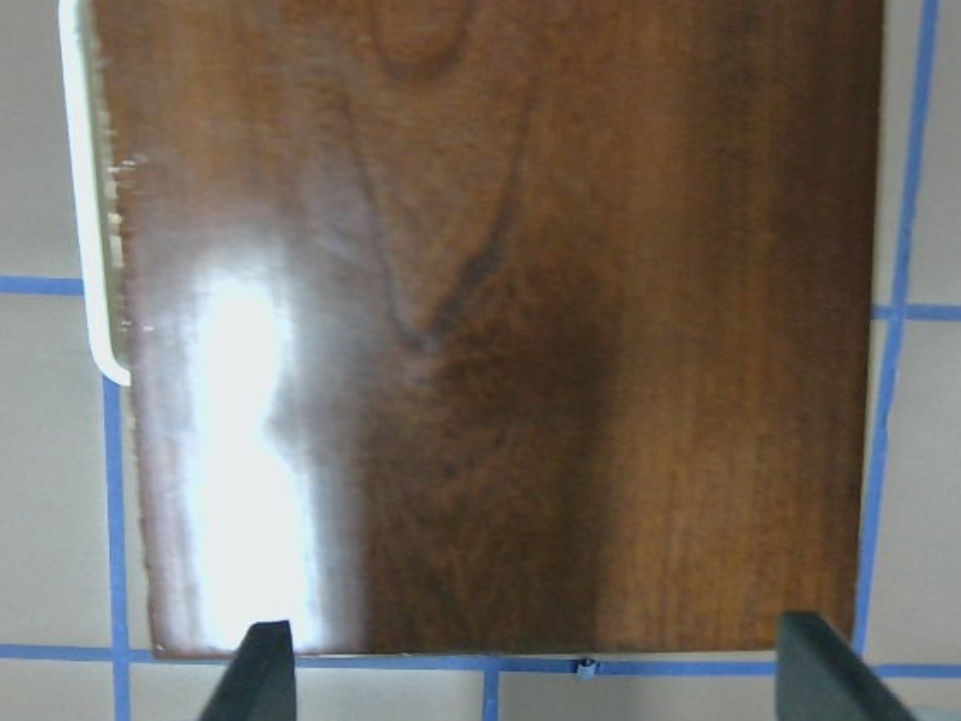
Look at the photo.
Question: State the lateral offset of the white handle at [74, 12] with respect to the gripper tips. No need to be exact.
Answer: 16 centimeters left.

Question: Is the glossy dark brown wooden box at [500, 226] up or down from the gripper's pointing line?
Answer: Up.

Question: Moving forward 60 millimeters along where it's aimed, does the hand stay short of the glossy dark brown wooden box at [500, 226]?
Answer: Yes.

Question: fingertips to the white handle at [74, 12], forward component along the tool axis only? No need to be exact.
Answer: Roughly 16 centimeters.

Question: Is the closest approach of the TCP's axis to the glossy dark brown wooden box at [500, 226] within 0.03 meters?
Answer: No.

